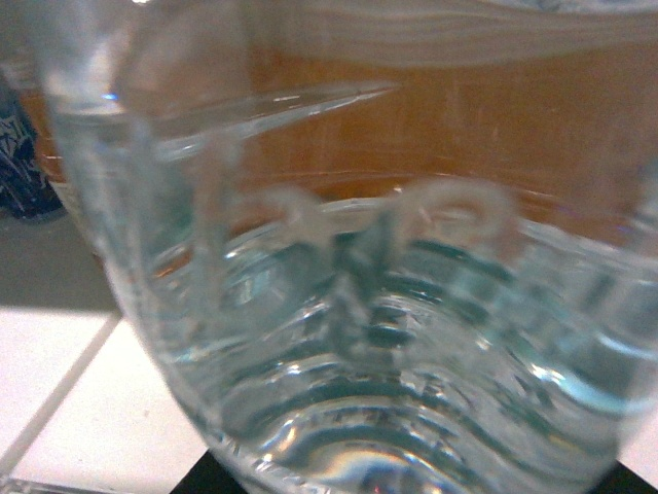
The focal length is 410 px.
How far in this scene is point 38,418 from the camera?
28.8cm

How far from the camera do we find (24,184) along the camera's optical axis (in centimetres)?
46.1

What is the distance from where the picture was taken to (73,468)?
0.854 feet

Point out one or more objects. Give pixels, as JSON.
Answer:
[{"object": "water bottle", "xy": [370, 341]}]

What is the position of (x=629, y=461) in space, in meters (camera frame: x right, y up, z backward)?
(0.109, -0.077, -0.151)

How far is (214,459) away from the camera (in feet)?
0.28

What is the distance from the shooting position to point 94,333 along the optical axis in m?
0.35

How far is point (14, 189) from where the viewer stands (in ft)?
1.52

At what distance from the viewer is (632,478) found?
73 millimetres

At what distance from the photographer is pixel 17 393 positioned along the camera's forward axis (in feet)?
1.00
